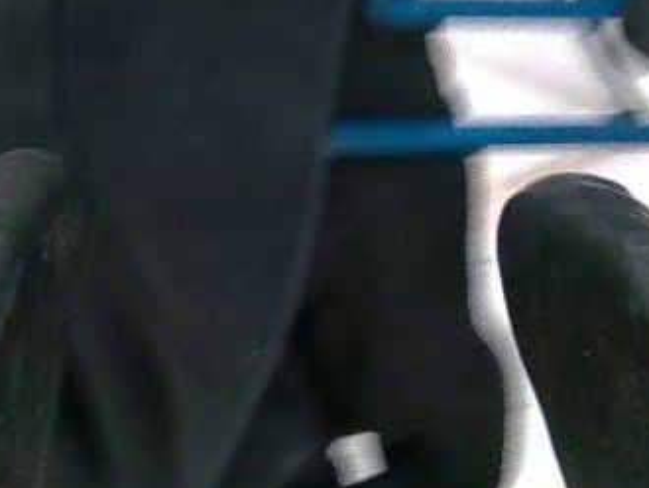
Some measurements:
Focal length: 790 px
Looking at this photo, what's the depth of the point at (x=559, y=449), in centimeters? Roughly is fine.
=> 9
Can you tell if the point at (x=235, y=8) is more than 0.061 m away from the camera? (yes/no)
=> Yes.
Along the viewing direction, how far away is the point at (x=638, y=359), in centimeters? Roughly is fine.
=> 7
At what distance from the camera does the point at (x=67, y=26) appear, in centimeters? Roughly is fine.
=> 15
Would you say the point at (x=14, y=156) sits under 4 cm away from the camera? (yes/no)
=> No.
